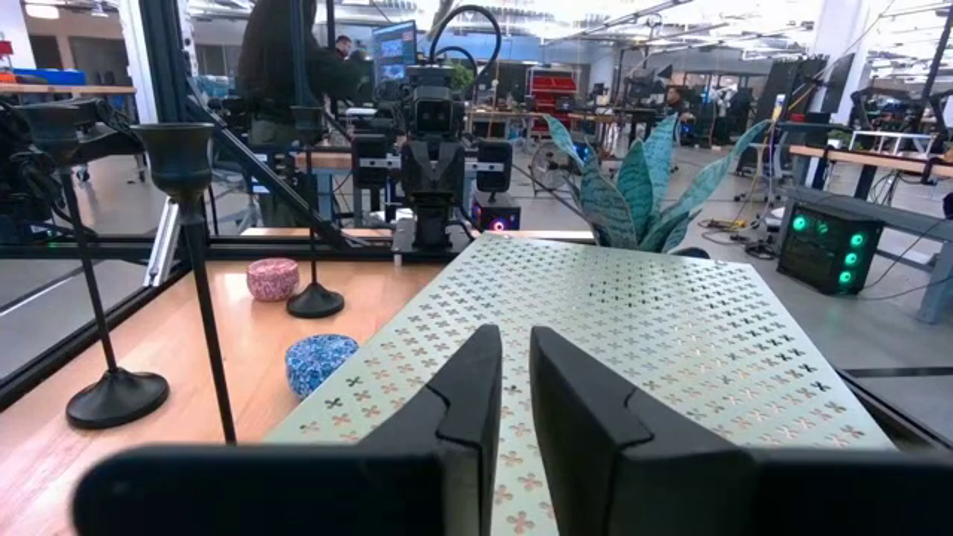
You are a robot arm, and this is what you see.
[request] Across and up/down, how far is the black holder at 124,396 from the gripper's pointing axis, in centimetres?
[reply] 29 cm to the left / 18 cm down
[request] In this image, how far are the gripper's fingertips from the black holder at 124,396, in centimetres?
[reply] 41 cm
